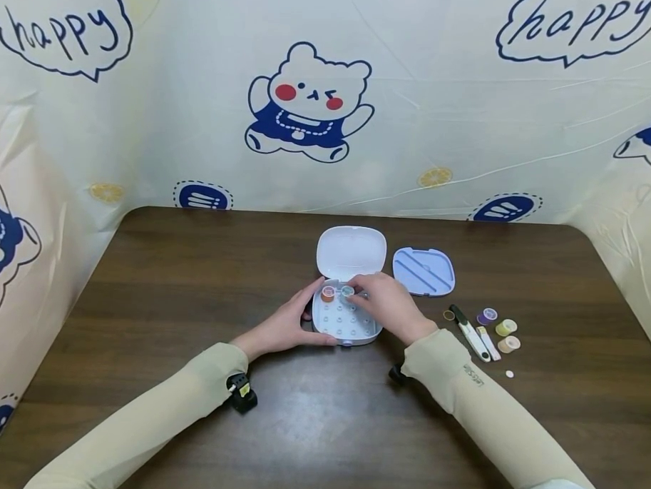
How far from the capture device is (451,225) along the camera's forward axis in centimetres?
75.8

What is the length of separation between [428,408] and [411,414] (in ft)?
0.090

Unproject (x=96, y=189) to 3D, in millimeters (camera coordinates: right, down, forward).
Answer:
(-416, -111, 608)

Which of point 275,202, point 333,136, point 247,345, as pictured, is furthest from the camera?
point 275,202

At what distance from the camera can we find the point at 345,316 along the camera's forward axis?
58.3cm

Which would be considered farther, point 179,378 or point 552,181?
point 552,181

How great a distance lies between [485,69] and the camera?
434 mm

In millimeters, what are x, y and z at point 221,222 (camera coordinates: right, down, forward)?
(-226, -54, 730)

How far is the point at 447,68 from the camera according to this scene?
435mm

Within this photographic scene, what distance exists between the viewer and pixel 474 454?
0.462 meters

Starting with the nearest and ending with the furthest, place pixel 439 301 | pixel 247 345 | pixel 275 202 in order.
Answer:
pixel 247 345, pixel 439 301, pixel 275 202

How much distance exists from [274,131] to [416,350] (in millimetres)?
422

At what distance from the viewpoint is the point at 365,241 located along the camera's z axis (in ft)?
1.827

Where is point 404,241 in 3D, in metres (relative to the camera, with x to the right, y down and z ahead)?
(0.168, -0.006, 0.708)

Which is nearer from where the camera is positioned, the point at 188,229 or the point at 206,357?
the point at 206,357

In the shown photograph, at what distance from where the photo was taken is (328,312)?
0.588 metres

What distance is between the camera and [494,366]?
0.543m

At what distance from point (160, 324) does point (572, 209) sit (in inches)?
33.52

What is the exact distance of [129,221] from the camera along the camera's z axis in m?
0.721

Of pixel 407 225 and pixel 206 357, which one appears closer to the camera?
pixel 206 357

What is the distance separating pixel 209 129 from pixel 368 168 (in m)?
0.282

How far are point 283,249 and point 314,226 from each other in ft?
0.329

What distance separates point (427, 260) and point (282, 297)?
292mm
